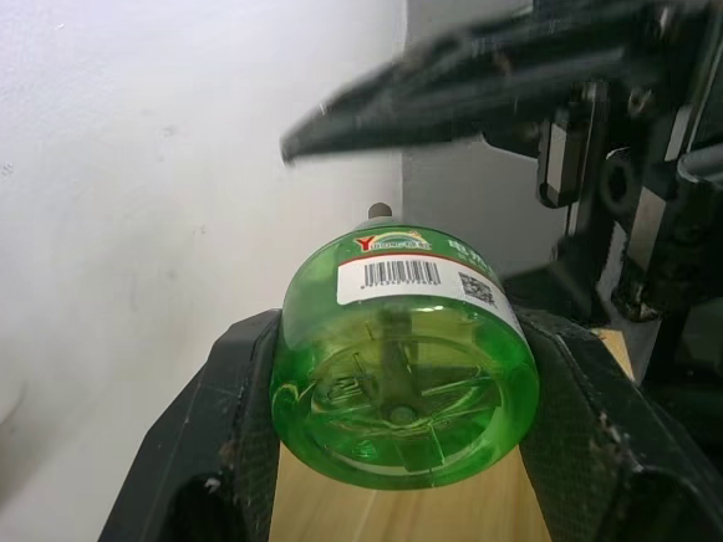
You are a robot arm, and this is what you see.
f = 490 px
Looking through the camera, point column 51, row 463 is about 28 centimeters away.
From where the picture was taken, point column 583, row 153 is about 11 centimeters away.
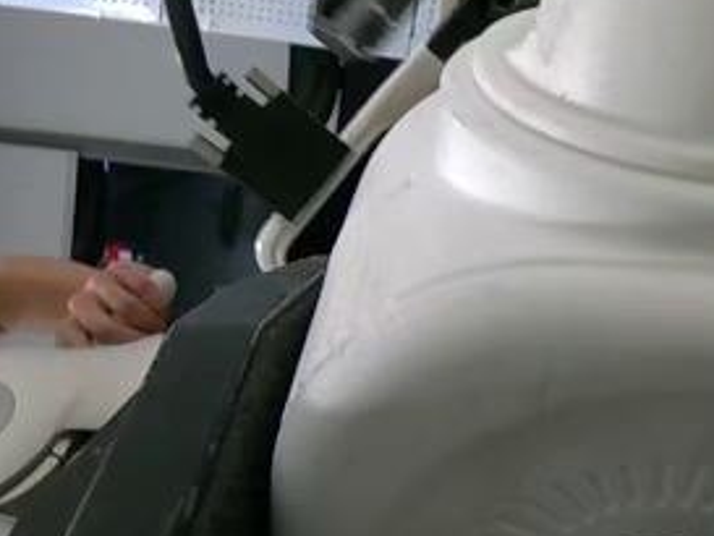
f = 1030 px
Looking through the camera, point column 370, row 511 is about 7 centimeters away.
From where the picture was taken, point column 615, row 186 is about 6 centimeters away.
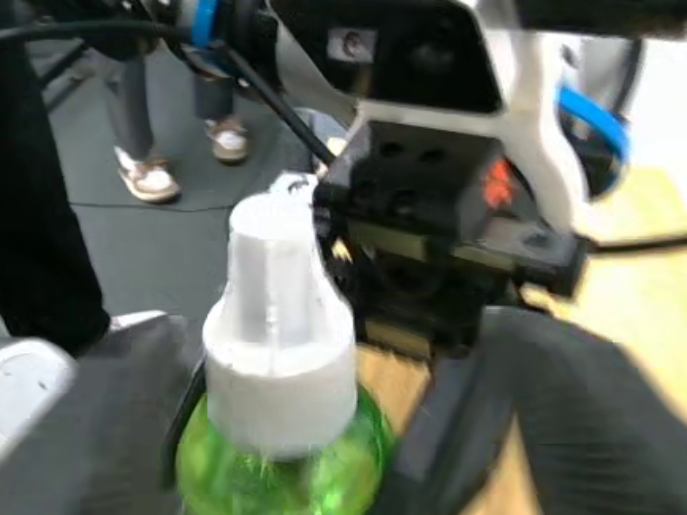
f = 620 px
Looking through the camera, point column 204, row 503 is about 10 centimeters away.
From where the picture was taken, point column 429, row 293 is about 15 centimeters away.
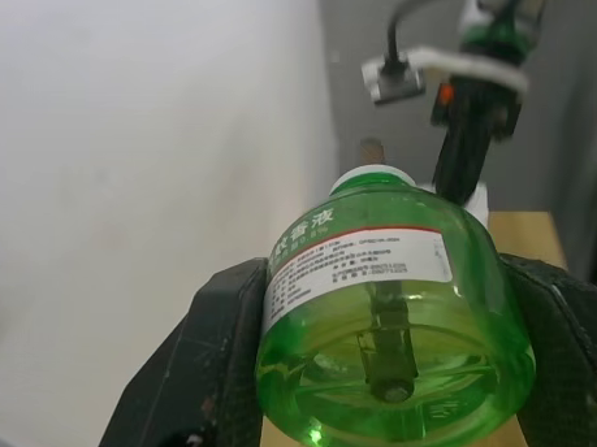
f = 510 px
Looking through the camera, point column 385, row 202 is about 8 centimeters away.
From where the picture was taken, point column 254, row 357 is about 8 centimeters away.
